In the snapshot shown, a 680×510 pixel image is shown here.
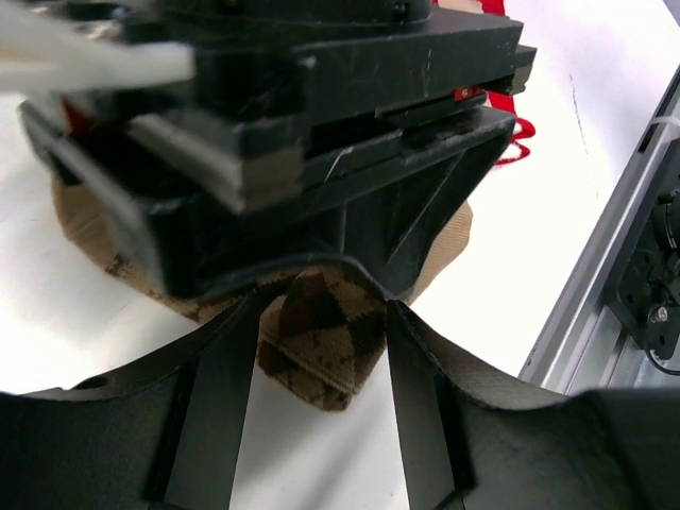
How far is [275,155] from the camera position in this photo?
51mm

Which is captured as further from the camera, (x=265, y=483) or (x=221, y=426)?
(x=265, y=483)

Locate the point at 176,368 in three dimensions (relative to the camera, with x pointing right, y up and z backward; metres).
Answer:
(-0.033, -0.022, -0.084)

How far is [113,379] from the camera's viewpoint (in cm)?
7.5

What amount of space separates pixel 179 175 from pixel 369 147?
32mm

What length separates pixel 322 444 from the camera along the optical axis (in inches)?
6.96

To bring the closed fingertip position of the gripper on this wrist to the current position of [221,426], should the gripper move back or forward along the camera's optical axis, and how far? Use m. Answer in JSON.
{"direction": "back", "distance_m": 0.046}

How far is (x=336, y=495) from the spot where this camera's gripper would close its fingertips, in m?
0.087

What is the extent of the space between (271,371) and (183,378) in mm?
75

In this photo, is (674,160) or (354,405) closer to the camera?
(354,405)

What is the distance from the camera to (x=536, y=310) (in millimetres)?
250

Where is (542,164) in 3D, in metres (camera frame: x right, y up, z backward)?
(0.138, 0.063, -0.280)

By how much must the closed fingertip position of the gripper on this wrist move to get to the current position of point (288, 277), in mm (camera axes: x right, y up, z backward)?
(-14, 10, -15)

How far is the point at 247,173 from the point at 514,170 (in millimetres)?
255

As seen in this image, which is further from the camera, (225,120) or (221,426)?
(221,426)

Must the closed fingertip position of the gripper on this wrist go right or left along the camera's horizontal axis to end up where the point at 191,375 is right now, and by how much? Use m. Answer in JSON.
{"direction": "left", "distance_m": 0.023}

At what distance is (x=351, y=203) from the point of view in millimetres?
100

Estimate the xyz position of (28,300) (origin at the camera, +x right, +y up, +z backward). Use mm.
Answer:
(-106, -15, -141)

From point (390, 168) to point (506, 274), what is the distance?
7.47 inches

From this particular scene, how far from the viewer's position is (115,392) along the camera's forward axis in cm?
6.6

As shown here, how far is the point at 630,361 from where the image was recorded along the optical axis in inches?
10.89

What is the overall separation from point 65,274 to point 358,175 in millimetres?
127

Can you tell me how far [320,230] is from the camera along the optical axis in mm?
84

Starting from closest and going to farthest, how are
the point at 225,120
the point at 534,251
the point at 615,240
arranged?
the point at 225,120 < the point at 534,251 < the point at 615,240

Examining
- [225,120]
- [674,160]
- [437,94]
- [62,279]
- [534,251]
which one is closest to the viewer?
[225,120]

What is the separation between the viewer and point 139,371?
82mm

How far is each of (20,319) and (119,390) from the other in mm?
100
